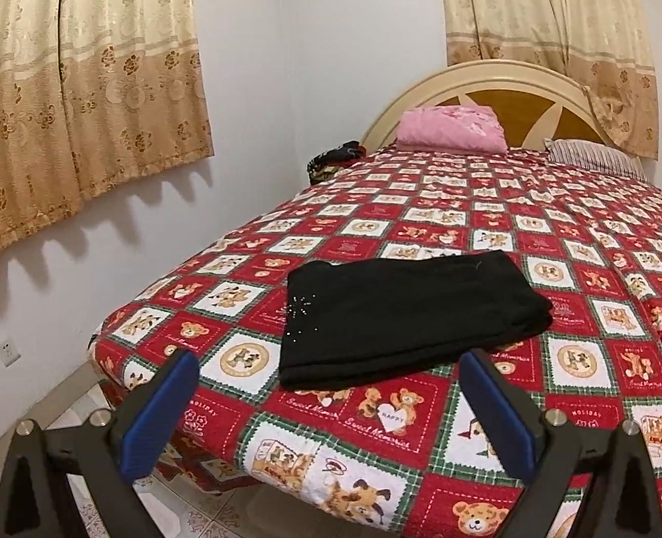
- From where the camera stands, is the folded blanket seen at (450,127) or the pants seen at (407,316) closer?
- The pants is nearer the lens.
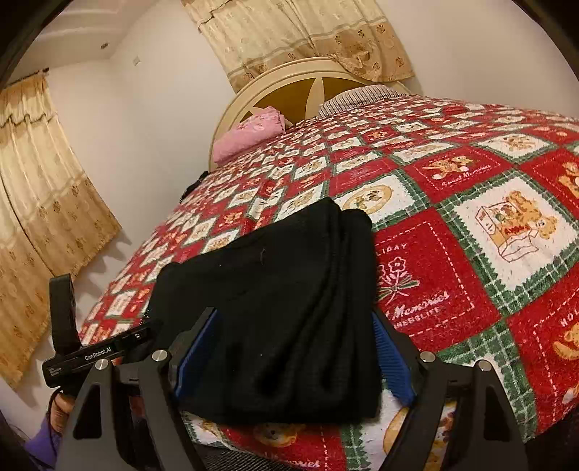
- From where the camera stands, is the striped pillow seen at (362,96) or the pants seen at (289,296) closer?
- The pants is nearer the lens.
